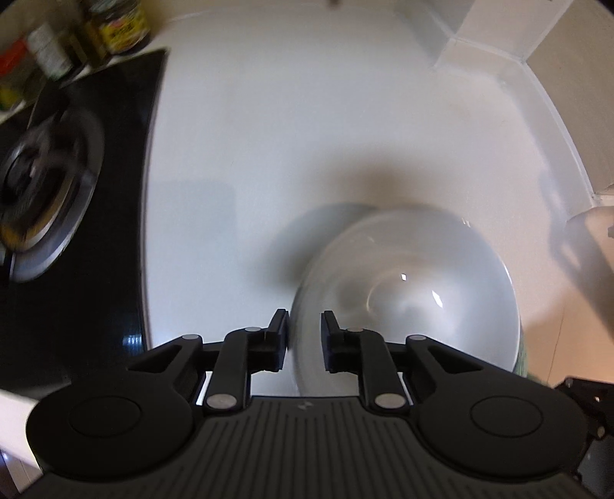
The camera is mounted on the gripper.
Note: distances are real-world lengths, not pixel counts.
Point (118,328) lies at a distance from point (200,108) of about 22.2 centimeters.
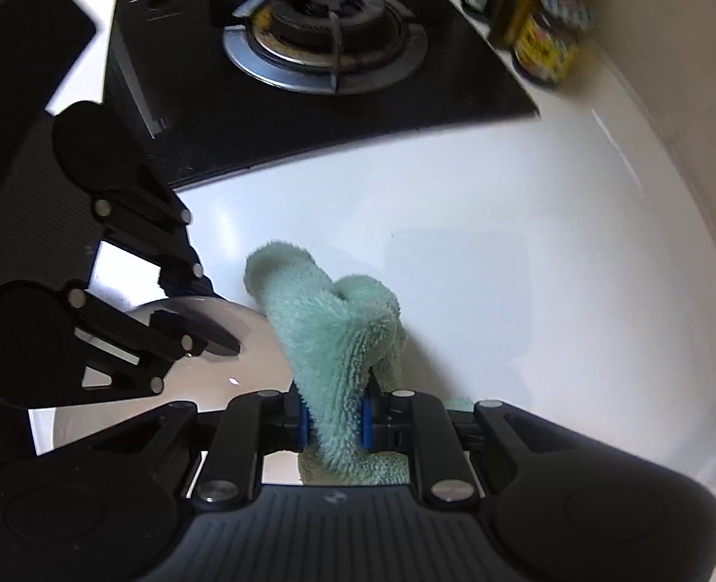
Point (200,13) lies at a distance from point (161,209) of about 33.6 centimeters.
